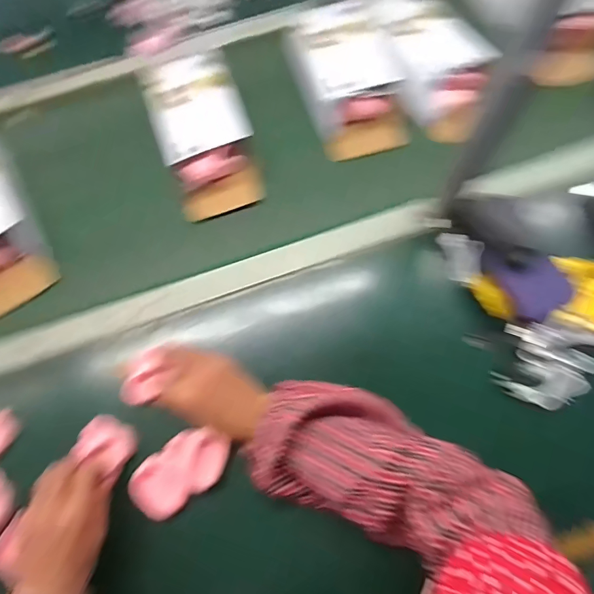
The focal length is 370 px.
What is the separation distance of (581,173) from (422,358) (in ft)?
1.491

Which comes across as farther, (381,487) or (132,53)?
(132,53)

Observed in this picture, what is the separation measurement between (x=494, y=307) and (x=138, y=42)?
665 mm

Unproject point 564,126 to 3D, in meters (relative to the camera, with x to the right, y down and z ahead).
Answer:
(0.488, -0.311, 0.672)

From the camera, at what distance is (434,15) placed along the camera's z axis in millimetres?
531

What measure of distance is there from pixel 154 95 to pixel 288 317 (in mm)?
547

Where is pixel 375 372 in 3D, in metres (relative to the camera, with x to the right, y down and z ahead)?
(0.185, 0.178, 0.865)

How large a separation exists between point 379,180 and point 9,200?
27.04 inches

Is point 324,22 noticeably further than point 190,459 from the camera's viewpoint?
Yes

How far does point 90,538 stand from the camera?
1.125 feet

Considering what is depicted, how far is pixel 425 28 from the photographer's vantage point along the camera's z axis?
53.2 centimetres

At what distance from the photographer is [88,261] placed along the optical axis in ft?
2.034

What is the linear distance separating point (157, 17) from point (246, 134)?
1.062ft

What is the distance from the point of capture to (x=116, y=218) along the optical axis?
639 mm

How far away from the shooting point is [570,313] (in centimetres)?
43.7

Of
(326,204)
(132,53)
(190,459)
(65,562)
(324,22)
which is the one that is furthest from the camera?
(326,204)

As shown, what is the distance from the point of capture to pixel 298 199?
34.11 inches

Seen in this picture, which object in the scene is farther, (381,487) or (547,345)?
(547,345)

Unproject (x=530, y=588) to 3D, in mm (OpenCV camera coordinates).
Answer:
(140, 175, 221)

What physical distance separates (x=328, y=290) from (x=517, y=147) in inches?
19.98

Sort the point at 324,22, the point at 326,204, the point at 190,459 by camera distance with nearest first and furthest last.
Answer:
the point at 190,459 < the point at 324,22 < the point at 326,204

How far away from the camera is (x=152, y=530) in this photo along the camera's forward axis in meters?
0.416

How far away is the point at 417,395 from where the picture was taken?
812 millimetres
